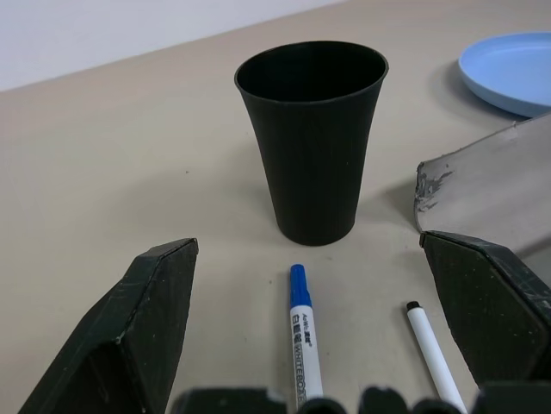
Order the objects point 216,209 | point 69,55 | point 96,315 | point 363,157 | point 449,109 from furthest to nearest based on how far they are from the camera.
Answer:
point 69,55
point 449,109
point 216,209
point 363,157
point 96,315

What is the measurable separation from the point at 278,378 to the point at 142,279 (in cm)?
12.2

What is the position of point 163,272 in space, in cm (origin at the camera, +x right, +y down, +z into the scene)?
(-2.5, 1.5, 7.6)

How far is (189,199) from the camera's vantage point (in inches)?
10.44

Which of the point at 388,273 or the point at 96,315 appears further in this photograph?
the point at 388,273

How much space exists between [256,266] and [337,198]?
6.6 centimetres

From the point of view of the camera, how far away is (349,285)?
198 mm

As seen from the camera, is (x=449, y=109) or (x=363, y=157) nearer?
(x=363, y=157)

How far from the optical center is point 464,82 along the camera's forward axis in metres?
0.359

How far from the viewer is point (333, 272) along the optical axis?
206 millimetres

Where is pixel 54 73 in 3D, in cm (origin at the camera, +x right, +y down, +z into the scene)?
(-34.5, -21.0, 52.3)

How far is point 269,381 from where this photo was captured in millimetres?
165

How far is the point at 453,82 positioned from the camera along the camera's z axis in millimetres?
361

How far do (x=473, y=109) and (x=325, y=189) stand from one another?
220mm

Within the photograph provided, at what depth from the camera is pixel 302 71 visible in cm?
20.9

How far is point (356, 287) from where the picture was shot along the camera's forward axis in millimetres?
197

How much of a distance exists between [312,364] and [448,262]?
0.320 ft

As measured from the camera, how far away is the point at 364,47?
0.604 ft

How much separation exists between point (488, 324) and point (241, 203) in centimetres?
20.0

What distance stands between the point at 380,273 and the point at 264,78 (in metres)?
0.135

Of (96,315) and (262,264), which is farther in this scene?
(262,264)

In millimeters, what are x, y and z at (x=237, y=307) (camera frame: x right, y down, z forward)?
(-22, 57, 195)

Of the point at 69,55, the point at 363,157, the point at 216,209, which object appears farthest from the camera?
the point at 69,55
